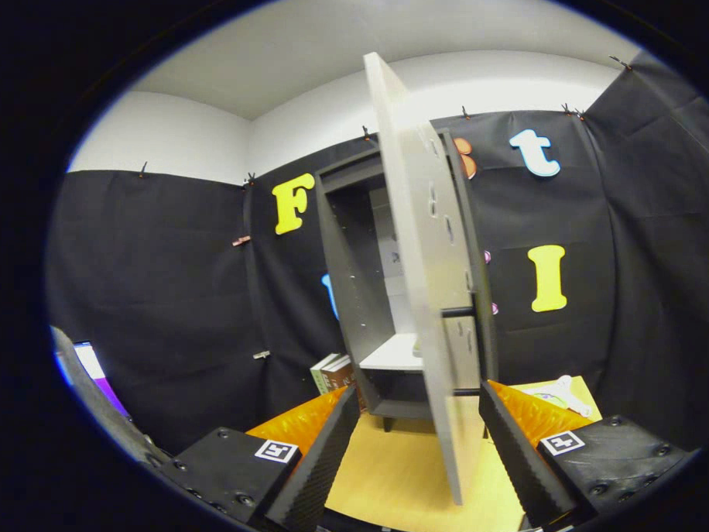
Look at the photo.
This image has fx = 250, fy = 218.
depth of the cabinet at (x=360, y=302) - 709 mm
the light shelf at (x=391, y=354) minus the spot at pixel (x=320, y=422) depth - 561 mm
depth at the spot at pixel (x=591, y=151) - 591 mm
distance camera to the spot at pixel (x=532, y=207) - 756 mm
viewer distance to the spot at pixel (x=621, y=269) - 570 mm
